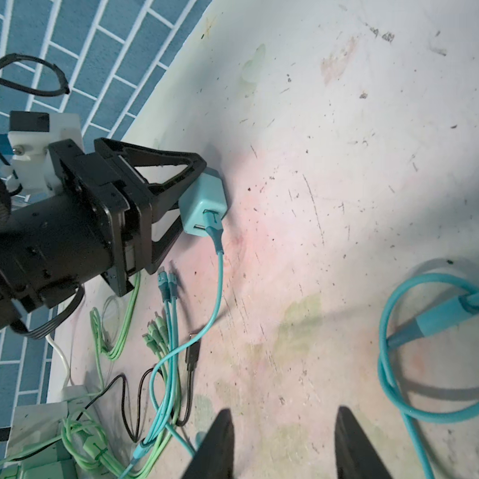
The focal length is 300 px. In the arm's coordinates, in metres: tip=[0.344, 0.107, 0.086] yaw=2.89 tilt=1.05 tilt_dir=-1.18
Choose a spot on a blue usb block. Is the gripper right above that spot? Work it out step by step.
Blue usb block: at (202, 200)
Spot straight below the gripper: (387, 397)
Gap right in the image: about -0.129 m
Gap up in the image: about 0.131 m
Image right, in the arm's axes = (cos(yaw), sin(yaw)) = (cos(2.89), sin(2.89)) = (-0.969, 0.249)
Image up, in the arm's axes = (-sin(yaw), cos(yaw)) = (-0.249, -0.969)
Move = gap right * image right + gap up * image up = -0.129 * (-0.969, 0.249) + 0.131 * (-0.249, -0.969) = (0.092, -0.159) m
Goal = tip + move = (0.344, 0.107) + (0.092, -0.159) = (0.436, -0.052) m
Length of the move = sqrt(0.092^2 + (-0.159)^2) = 0.184 m
Lined up (within 0.02 m)? 0.184 >= 0.02, so no
